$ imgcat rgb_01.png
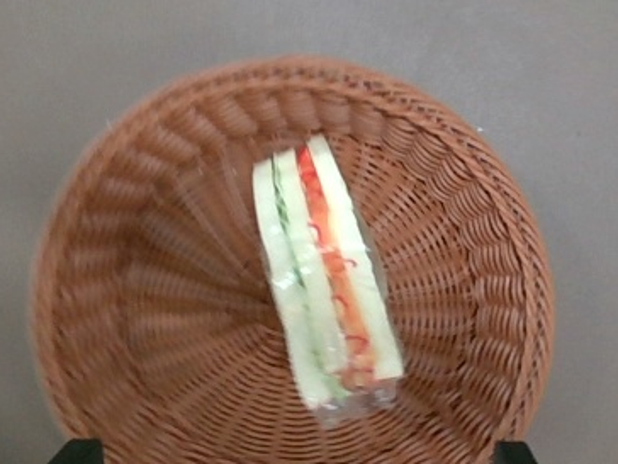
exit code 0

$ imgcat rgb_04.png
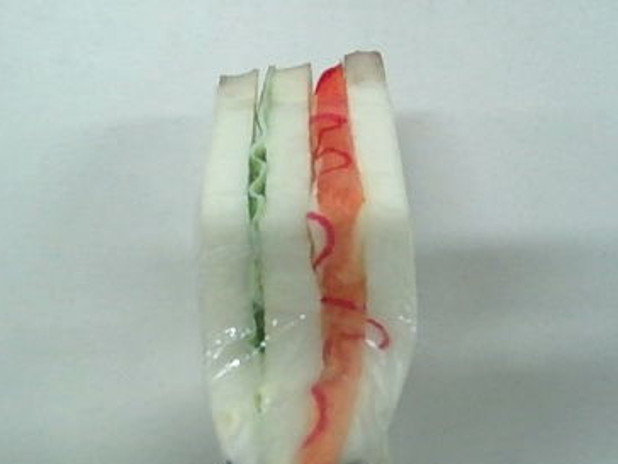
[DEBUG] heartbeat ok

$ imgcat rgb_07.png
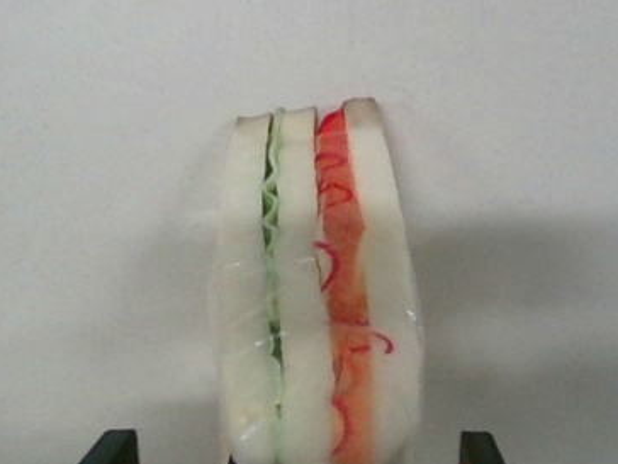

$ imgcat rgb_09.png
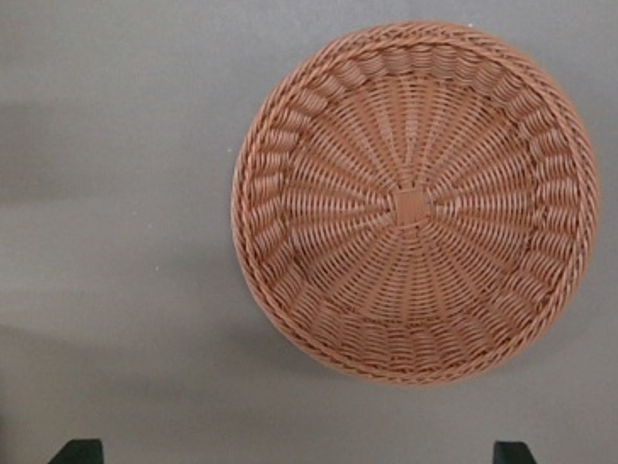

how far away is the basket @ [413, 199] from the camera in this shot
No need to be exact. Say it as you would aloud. fifty-six centimetres
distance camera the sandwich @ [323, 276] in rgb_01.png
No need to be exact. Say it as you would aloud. thirty-two centimetres
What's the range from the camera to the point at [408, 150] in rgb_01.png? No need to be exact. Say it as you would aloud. thirty-eight centimetres
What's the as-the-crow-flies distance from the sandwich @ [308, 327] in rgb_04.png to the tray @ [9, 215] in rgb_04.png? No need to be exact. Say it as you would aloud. seventeen centimetres
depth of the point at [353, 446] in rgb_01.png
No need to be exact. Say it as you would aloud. forty-two centimetres
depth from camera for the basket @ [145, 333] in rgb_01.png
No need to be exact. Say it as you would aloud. forty-two centimetres
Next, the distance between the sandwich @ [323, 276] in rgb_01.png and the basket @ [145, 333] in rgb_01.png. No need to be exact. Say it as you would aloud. fifteen centimetres
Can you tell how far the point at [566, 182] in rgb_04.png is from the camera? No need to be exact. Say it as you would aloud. twenty-six centimetres
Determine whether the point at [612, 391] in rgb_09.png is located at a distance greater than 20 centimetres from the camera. yes
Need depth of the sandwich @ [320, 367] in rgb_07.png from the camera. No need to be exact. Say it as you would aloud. fifteen centimetres
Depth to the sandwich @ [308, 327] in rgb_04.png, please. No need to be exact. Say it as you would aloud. thirteen centimetres
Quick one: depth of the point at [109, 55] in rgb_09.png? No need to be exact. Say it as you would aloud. fifty-six centimetres
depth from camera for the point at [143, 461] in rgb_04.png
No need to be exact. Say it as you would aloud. twenty-eight centimetres
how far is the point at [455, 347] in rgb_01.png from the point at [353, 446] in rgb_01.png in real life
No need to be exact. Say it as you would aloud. nine centimetres
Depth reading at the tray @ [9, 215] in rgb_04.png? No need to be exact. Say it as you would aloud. twenty-six centimetres
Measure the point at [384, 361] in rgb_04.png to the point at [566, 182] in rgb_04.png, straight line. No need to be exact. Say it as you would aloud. seventeen centimetres
